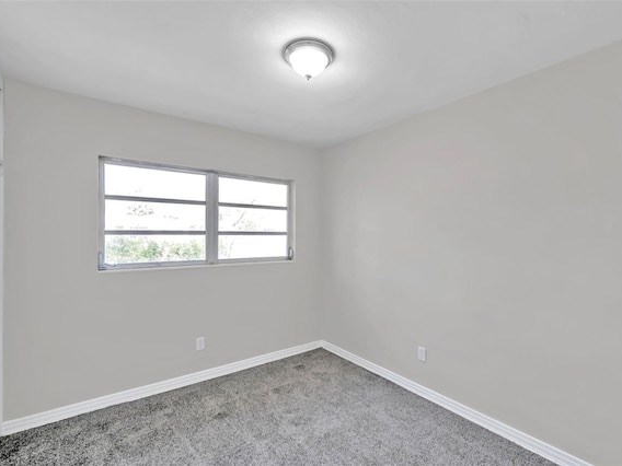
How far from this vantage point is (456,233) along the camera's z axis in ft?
8.47

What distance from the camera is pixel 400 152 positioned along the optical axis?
121 inches

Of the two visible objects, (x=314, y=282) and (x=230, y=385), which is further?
(x=314, y=282)

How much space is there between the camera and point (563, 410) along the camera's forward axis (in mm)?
1943

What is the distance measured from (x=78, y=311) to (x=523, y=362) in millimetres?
3411

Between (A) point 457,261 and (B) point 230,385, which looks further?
(B) point 230,385

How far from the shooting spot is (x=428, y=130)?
2.79 metres

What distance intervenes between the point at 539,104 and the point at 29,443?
4.18m

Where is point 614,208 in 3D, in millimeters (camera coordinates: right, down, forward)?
(1768, -144, 1752)

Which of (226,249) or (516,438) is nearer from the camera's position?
(516,438)

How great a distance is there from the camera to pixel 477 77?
218 centimetres

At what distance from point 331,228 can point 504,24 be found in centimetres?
267

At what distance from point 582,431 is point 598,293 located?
858 millimetres

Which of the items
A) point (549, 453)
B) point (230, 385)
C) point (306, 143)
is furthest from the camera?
point (306, 143)

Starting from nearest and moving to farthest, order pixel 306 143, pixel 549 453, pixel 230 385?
1. pixel 549 453
2. pixel 230 385
3. pixel 306 143

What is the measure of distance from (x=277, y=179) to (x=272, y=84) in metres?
1.50

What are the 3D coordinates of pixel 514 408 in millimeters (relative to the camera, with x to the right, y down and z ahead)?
(1453, 1255, 2183)

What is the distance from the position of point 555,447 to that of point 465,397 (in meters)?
0.62

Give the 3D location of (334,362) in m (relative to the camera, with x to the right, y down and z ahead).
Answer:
(0.27, 1.48, 3.56)

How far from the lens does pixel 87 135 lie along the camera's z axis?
264 cm

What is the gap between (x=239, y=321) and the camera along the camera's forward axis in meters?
3.43

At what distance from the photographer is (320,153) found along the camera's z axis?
4.11m

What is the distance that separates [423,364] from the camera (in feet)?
9.27
